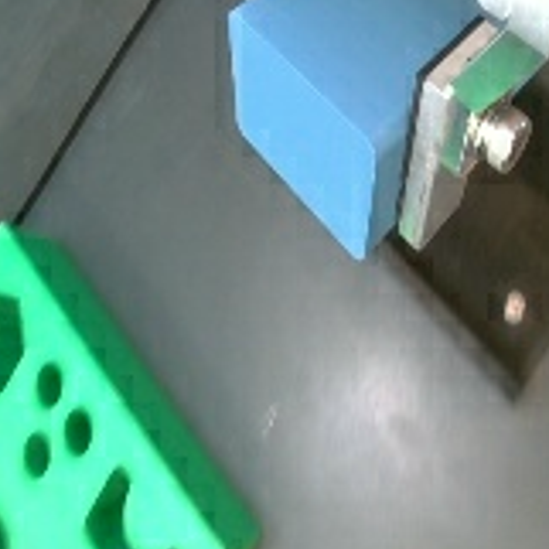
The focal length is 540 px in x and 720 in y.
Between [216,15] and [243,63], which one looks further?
[216,15]

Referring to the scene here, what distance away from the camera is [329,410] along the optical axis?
1.060 ft

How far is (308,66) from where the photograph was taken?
0.125 metres

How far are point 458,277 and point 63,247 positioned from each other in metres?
0.289

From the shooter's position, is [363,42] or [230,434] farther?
[230,434]

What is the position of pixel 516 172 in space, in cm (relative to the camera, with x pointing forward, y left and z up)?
(28.9, -13.6, 4.3)

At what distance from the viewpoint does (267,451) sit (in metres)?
0.335

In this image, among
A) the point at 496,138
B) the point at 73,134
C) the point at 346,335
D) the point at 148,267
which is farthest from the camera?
the point at 73,134

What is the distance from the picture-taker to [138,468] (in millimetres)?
310

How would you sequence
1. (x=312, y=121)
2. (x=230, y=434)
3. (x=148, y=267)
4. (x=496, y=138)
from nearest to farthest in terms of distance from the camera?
(x=496, y=138)
(x=312, y=121)
(x=230, y=434)
(x=148, y=267)

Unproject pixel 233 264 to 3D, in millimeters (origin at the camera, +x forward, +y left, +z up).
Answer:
(359, 27, 5)

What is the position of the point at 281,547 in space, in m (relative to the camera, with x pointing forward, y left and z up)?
(0.324, -0.005, -0.122)

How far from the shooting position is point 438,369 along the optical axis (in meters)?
0.302

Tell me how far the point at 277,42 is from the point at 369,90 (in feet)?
0.082

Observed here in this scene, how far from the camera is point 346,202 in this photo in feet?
0.408

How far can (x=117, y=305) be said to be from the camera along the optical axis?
15.34 inches

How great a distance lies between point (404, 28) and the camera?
131mm

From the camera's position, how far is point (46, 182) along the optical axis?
1.409 ft

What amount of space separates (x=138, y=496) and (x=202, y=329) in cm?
9.0

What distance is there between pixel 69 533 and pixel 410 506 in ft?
0.644

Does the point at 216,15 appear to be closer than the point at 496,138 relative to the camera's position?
No

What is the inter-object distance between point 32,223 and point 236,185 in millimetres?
177

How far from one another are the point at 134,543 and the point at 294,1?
25.0 cm
